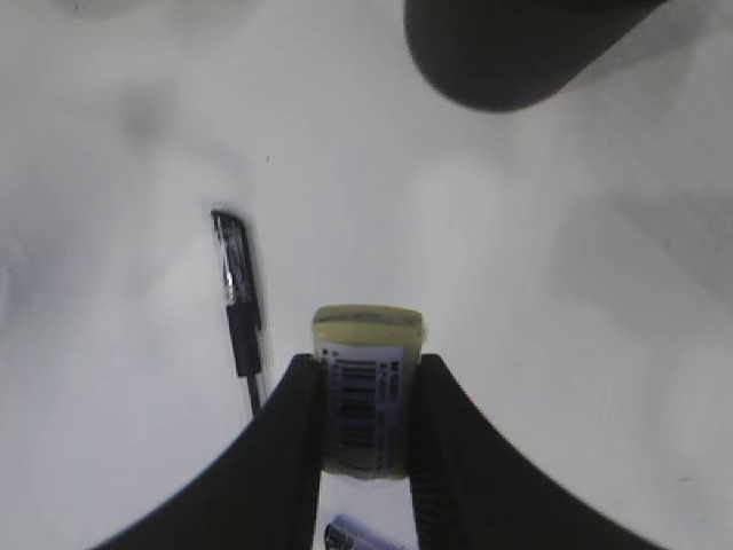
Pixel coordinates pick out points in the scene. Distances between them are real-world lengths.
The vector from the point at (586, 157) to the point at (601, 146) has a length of 0.3 inches.
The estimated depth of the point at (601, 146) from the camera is 9.2 inches.
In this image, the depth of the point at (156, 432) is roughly 9.5 inches.
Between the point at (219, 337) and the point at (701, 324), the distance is 7.9 inches.
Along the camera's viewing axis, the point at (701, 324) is 9.2 inches out.
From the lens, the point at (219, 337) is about 9.4 inches away.
